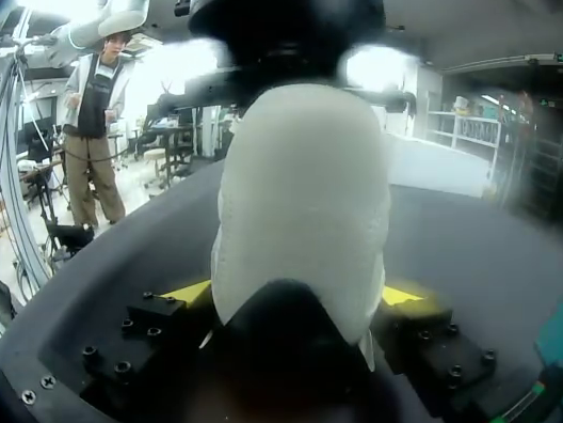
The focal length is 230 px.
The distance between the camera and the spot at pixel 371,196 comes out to 7 cm.
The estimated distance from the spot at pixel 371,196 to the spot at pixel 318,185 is 2 cm.
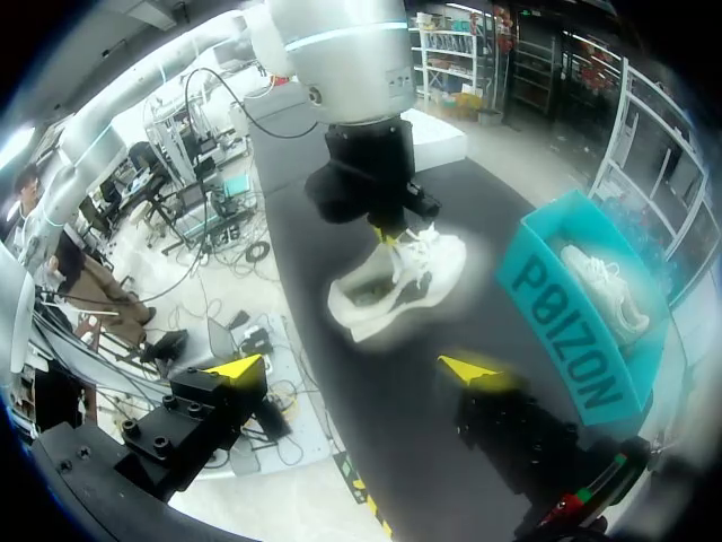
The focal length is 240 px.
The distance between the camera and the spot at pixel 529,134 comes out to 234 cm.
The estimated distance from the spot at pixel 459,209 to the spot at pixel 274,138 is 99 cm.
